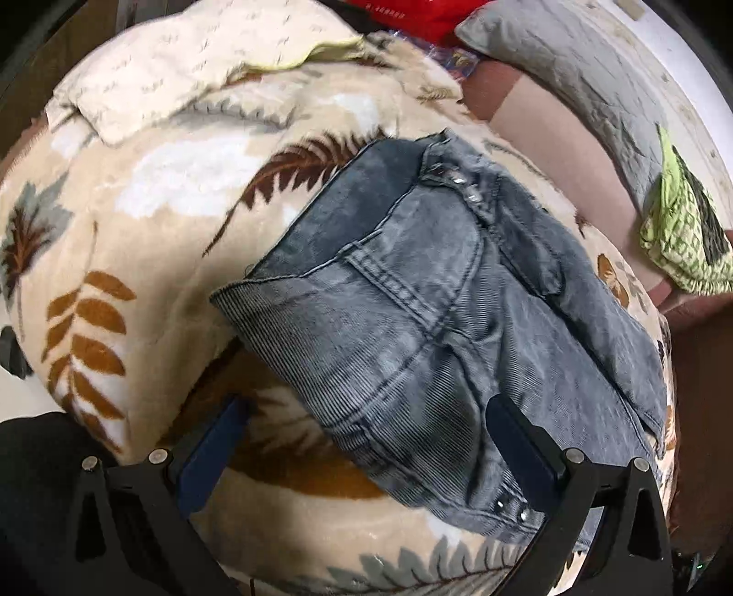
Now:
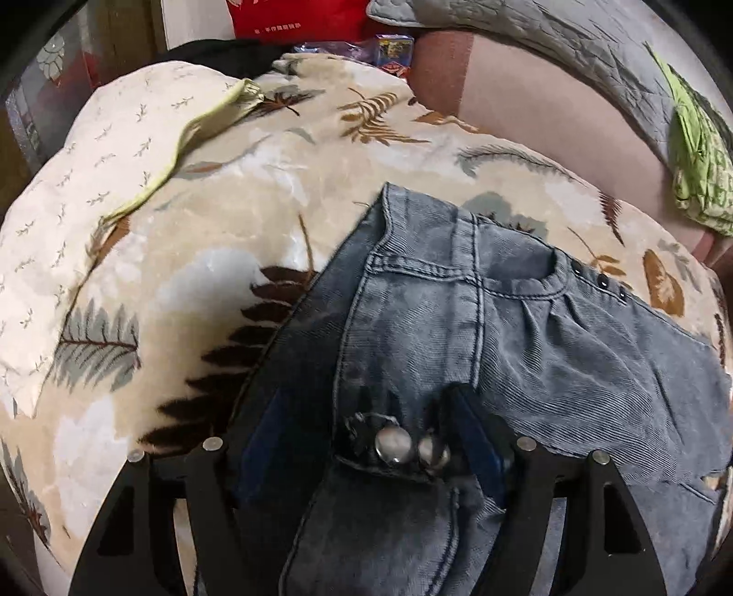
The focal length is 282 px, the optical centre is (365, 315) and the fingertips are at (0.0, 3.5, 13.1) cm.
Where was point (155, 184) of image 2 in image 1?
[285, 66]
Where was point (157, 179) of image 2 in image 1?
[288, 64]
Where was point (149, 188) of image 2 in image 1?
[280, 65]
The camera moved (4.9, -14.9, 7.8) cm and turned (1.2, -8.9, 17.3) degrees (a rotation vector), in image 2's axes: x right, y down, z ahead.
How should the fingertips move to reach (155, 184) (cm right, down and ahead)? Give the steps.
Same point in image 1: (285, 66)
Lens distortion: large, but it mostly cancels out here
Without the rotation = (285, 66) rotated by (-1.2, 8.9, -17.3) degrees = (267, 114)
Parallax in x = 267 - 155 = 112 px
Pixels from centre = 267 - 365 = -98 px
Depth = (focal length * move right - pixels from centre * move ahead) / parallax = (282 * 4.9 - (-98) * 7.8) / 112 = (1381.8 - (-764.4)) / 112 = 2146.2 / 112 = 19.2 cm
Right of the camera ≈ -20.0 cm
Down from the camera ≈ -12.5 cm
Offset = (right, down, depth) - fingertips = (-20.0, -12.5, 19.2) - (0.0, 3.5, 13.1) = (-20.0, -16.0, 6.1) cm
Between the fingers? no
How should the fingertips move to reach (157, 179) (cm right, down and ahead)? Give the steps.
Same point in image 1: (288, 64)
Lens distortion: large, but it mostly cancels out here
Without the rotation = (288, 64) rotated by (-1.2, 8.9, -17.3) degrees = (269, 111)
Parallax in x = 269 - 157 = 112 px
Pixels from centre = 269 - 365 = -96 px
Depth = (focal length * move right - pixels from centre * move ahead) / parallax = (282 * 4.9 - (-96) * 7.8) / 112 = (1381.8 - (-748.8)) / 112 = 2130.6 / 112 = 19.0 cm
Right of the camera ≈ -19.7 cm
Down from the camera ≈ -12.9 cm
Offset = (right, down, depth) - fingertips = (-19.7, -12.9, 19.0) - (0.0, 3.5, 13.1) = (-19.7, -16.4, 5.9) cm
Between the fingers? no
